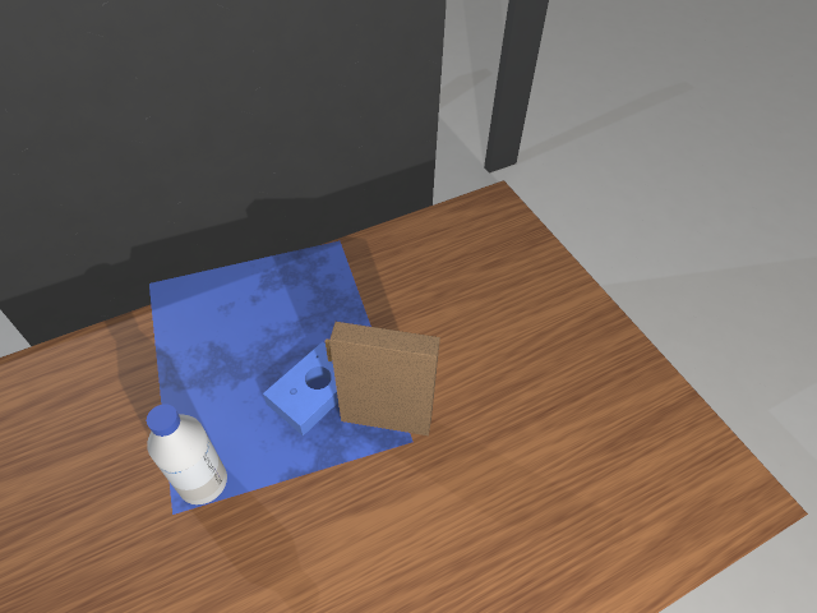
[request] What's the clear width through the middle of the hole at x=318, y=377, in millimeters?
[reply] 35 millimeters.
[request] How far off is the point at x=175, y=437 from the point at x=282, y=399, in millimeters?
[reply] 180 millimeters.
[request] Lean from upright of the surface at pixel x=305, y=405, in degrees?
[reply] 90°.
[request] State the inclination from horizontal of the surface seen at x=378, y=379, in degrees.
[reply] 90°.
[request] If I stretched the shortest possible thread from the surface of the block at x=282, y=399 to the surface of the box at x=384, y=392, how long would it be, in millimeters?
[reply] 10 millimeters.
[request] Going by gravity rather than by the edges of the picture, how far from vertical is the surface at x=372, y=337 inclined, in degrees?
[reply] 90°.
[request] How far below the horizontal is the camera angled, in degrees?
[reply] 52°.
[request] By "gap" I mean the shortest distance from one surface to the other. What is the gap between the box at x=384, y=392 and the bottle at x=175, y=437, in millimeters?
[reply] 155 millimeters.
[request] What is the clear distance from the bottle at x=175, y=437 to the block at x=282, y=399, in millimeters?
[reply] 93 millimeters.
